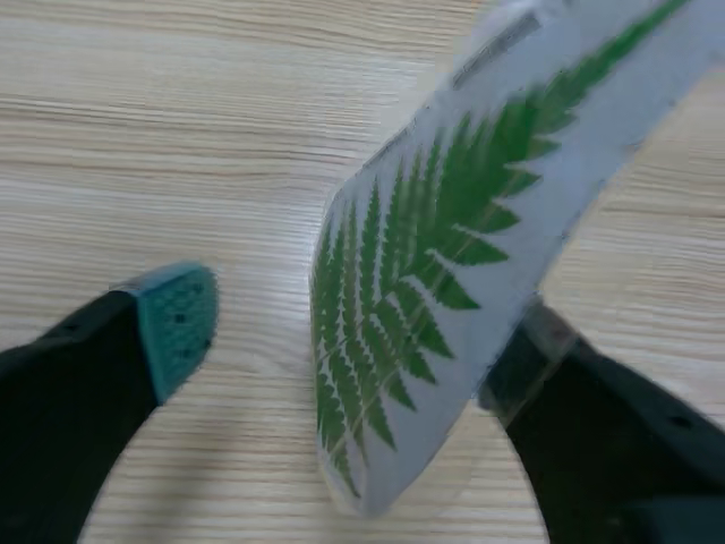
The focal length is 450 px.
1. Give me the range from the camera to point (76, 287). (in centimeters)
Looking through the camera, point (76, 287) is about 19 centimeters away.
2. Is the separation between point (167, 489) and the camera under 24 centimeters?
Yes
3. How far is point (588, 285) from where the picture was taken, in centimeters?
From the viewpoint of this photo, point (588, 285) is 21 centimeters away.
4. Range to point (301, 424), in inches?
In camera coordinates, point (301, 424) has a depth of 7 inches.
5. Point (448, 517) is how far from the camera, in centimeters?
From the viewpoint of this photo, point (448, 517) is 17 centimeters away.
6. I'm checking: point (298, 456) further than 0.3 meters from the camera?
No
